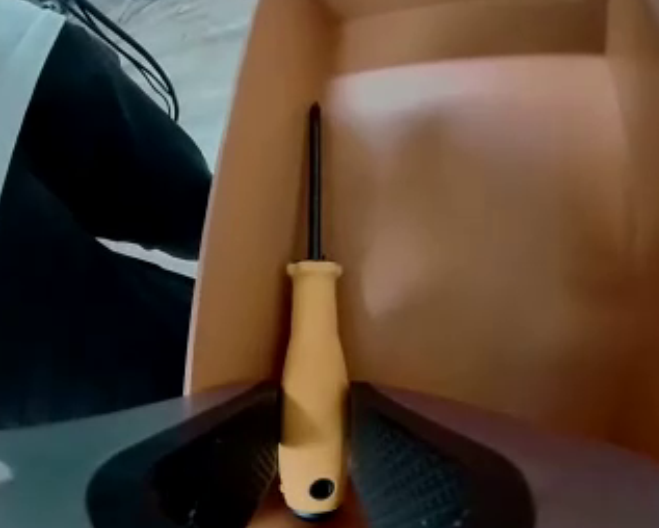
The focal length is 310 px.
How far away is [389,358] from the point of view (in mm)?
118

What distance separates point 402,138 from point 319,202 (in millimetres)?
46

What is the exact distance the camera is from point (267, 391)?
0.331 ft

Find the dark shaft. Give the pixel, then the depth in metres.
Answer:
[314, 179], 0.129 metres

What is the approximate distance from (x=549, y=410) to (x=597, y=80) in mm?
141

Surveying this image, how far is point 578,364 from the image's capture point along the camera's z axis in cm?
9.5

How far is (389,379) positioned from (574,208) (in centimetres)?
9.7

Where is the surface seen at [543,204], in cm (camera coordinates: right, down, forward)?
(8.3, -2.1, 10.6)

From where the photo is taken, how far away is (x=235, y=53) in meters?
1.148

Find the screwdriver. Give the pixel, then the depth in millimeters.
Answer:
[312, 364], 106 millimeters

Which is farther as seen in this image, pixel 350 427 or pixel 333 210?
pixel 333 210

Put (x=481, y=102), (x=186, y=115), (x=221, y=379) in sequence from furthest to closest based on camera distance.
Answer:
(x=186, y=115) > (x=481, y=102) > (x=221, y=379)

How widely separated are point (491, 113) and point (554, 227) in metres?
0.054

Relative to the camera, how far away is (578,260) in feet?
0.327

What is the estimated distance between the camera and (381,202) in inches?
5.03

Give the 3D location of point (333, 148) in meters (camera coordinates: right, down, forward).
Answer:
(0.002, -0.053, 0.137)

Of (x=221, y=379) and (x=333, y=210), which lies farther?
(x=333, y=210)

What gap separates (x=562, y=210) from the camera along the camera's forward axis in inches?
4.08

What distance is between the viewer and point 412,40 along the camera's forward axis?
13.1 cm
